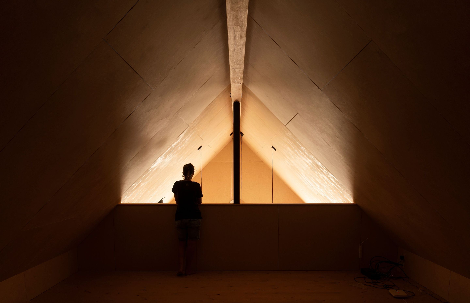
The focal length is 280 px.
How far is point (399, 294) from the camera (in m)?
2.939
